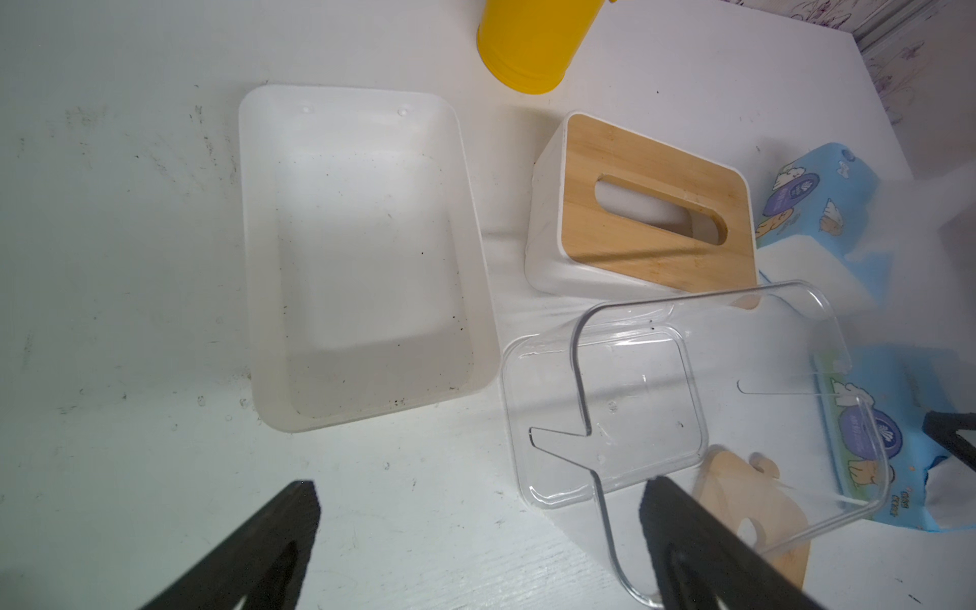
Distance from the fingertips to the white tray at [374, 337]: 0.158 metres.
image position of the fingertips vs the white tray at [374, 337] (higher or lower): Lower.
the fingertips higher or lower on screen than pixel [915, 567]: Higher.
